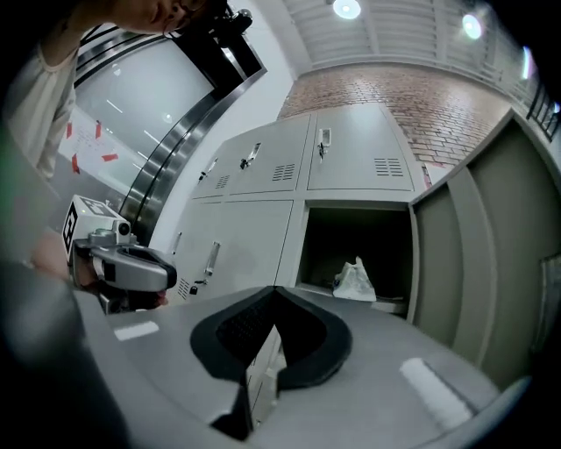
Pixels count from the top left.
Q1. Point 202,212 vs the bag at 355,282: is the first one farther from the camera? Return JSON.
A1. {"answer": true}

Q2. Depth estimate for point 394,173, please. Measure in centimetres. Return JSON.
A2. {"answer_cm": 25.2}

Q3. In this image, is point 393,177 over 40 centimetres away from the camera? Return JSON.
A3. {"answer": false}

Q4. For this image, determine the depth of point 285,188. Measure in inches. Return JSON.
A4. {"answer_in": 14.5}

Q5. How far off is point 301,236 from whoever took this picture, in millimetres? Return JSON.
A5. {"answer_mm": 306}

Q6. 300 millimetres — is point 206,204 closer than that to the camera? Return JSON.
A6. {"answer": false}

